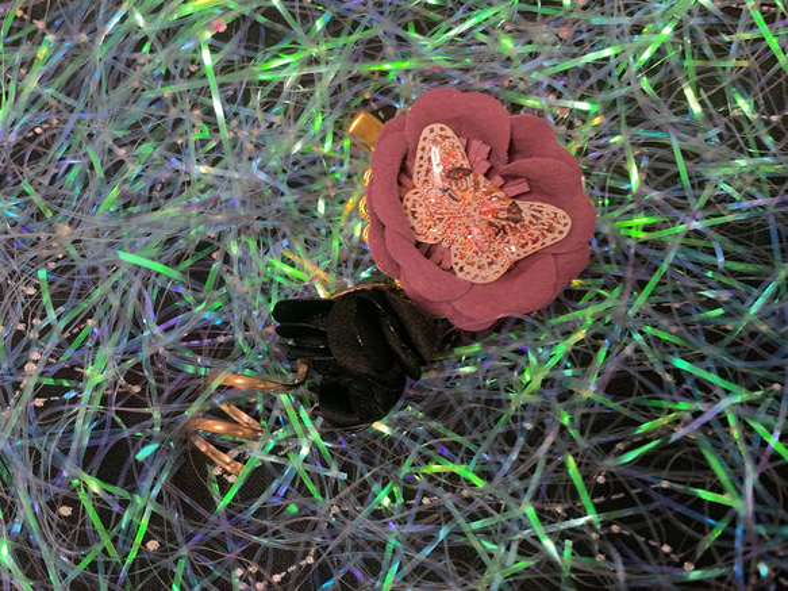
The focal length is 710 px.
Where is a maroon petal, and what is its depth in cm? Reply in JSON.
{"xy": [512, 291], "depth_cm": 16.9}
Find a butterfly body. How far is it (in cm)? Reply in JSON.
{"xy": [473, 211], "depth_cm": 17.1}
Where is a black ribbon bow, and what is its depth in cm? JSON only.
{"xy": [358, 349], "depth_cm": 16.9}
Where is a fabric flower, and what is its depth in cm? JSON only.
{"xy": [510, 172], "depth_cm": 17.2}
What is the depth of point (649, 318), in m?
0.191
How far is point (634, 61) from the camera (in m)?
0.204
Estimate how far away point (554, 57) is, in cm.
20.7
